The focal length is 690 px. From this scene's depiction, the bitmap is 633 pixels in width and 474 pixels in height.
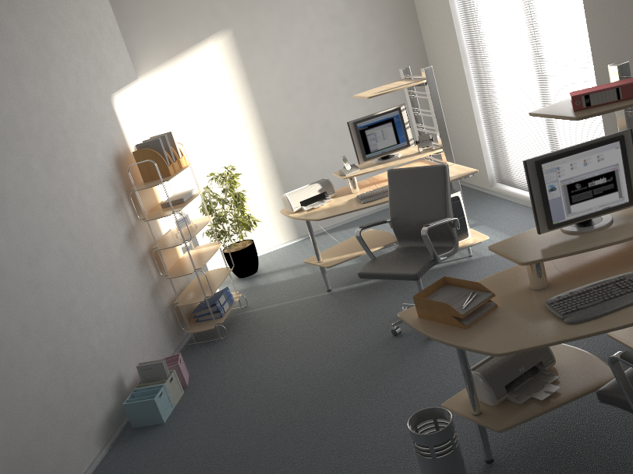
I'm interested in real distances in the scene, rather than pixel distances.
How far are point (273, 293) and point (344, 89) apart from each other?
2.44 meters

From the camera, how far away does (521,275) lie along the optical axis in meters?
3.45

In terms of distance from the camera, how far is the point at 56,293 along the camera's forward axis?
4381mm

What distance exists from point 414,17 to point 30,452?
5648mm

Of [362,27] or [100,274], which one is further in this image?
[362,27]

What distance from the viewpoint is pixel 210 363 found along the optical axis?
5292 millimetres

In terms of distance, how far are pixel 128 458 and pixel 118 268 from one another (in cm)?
143

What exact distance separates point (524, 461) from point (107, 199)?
11.3 ft

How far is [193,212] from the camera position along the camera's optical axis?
23.7 feet

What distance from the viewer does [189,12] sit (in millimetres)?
6780

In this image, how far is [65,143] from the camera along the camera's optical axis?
15.8ft

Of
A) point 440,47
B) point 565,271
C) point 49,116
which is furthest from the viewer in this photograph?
point 440,47

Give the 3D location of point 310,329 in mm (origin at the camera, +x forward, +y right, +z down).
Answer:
(5335, -45, 717)

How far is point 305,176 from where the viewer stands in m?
7.45

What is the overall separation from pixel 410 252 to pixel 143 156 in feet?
7.28

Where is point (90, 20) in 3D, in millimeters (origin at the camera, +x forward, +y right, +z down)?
(5478, -1789, -1712)

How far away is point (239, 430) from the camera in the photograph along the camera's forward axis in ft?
14.0

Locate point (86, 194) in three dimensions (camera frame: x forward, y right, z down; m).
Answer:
(4.92, -1.64, -0.30)

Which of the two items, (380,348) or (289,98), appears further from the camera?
(289,98)

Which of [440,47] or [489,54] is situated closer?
[489,54]

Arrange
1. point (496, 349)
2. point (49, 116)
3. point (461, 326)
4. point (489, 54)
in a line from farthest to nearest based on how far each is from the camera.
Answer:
point (489, 54), point (49, 116), point (461, 326), point (496, 349)

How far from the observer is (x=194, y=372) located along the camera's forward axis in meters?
5.22

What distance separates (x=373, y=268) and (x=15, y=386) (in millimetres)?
2291
